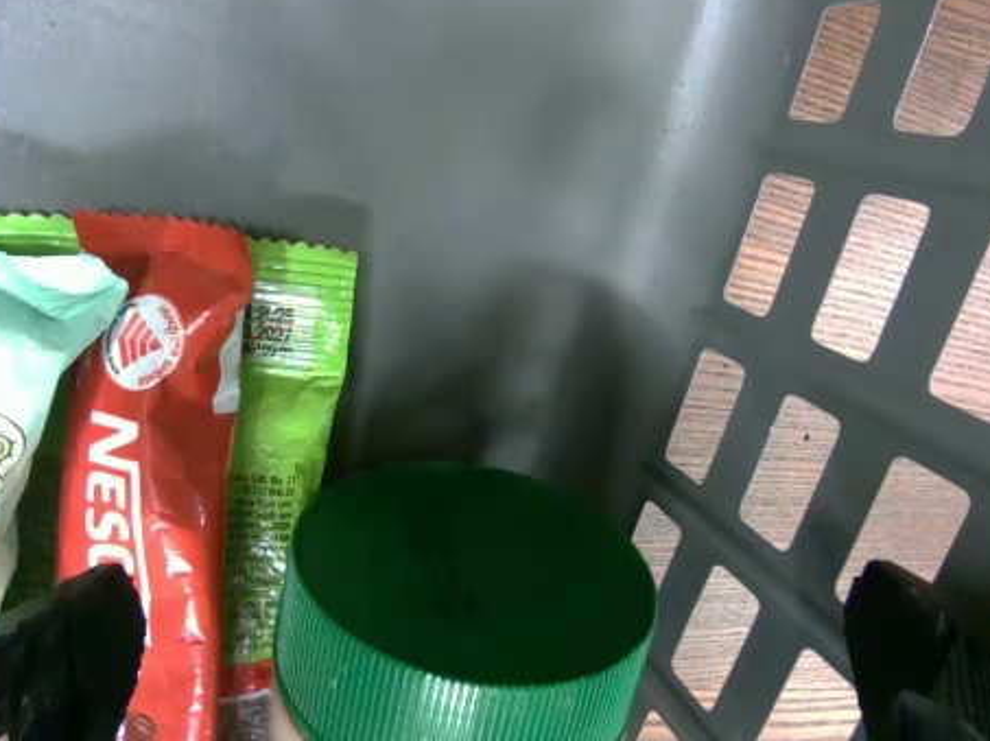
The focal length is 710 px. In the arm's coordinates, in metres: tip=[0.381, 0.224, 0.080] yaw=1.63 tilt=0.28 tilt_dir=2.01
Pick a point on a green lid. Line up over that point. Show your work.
Green lid: at (468, 613)
Where the gripper would land: (419, 412)
Gap right in the image ≈ 0.000 m
Gap up in the image ≈ -0.014 m
Image right, in the arm's axes = (cos(yaw), sin(yaw)) = (cos(1.63), sin(1.63)) = (-0.059, 0.998)
Image up, in the arm's axes = (-sin(yaw), cos(yaw)) = (-0.998, -0.059)
Move = gap right × image right + gap up × image up = 0.000 × (-0.059, 0.998) + (-0.014) × (-0.998, -0.059) = (0.014, 0.001) m
Target = tip + move = (0.381, 0.224) + (0.014, 0.001) = (0.395, 0.225) m
Distance to move = √(0.014² + 0.001²) = 0.014 m
Lined up before the move (within 0.02 m)? 0.014 < 0.02, so yes
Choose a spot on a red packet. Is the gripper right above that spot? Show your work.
Red packet: at (154, 405)
Where the gripper would land: (419, 412)
Gap right in the image ≈ -0.046 m
Gap up in the image ≈ 0.017 m
Image right, in the arm's axes = (cos(yaw), sin(yaw)) = (cos(1.63), sin(1.63)) = (-0.059, 0.998)
Image up, in the arm's axes = (-sin(yaw), cos(yaw)) = (-0.998, -0.059)
Move = gap right × image right + gap up × image up = -0.046 × (-0.059, 0.998) + 0.017 × (-0.998, -0.059) = (-0.014, -0.047) m
Target = tip + move = (0.381, 0.224) + (-0.014, -0.047) = (0.367, 0.177) m
Distance to move = √((-0.014)² + (-0.047)²) = 0.049 m
Lined up (within 0.02 m)? 0.049 ≥ 0.02, so no
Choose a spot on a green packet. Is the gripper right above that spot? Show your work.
Green packet: at (304, 274)
Where the gripper would land: (419, 412)
Gap right in the image ≈ -0.021 m
Gap up in the image ≈ 0.032 m
Image right, in the arm's axes = (cos(yaw), sin(yaw)) = (cos(1.63), sin(1.63)) = (-0.059, 0.998)
Image up, in the arm's axes = (-sin(yaw), cos(yaw)) = (-0.998, -0.059)
Move = gap right × image right + gap up × image up = -0.021 × (-0.059, 0.998) + 0.032 × (-0.998, -0.059) = (-0.031, -0.023) m
Target = tip + move = (0.381, 0.224) + (-0.031, -0.023) = (0.350, 0.201) m
Distance to move = √((-0.031)² + (-0.023)²) = 0.039 m
Lined up (within 0.02 m)? 0.039 ≥ 0.02, so no
